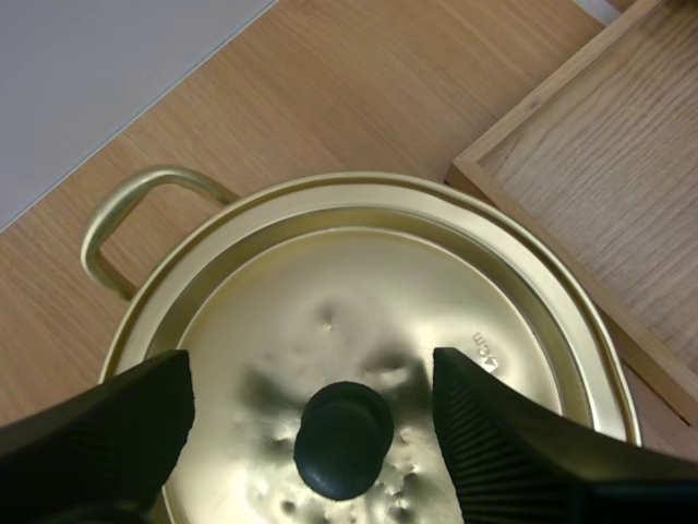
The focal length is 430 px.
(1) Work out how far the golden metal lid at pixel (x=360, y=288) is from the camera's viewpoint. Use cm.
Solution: 14.2
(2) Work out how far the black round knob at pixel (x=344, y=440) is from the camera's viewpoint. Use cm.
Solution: 10.6
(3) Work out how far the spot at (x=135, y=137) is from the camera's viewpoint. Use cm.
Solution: 24.0
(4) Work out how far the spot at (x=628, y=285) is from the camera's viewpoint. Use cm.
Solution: 19.5
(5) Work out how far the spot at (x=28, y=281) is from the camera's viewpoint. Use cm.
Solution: 23.0
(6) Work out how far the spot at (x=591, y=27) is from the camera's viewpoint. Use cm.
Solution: 22.8
